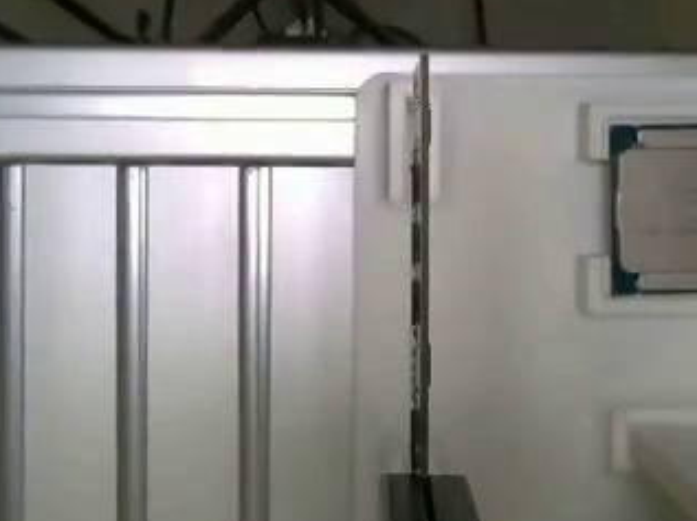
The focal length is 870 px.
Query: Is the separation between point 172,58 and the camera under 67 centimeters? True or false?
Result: True.
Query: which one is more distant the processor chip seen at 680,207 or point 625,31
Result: Point 625,31.
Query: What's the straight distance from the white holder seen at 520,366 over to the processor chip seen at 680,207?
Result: 7.0 centimeters.
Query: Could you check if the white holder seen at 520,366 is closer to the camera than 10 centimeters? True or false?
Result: False.
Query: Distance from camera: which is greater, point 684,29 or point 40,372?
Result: Point 684,29.
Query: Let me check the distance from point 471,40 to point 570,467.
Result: 89.4 centimeters.
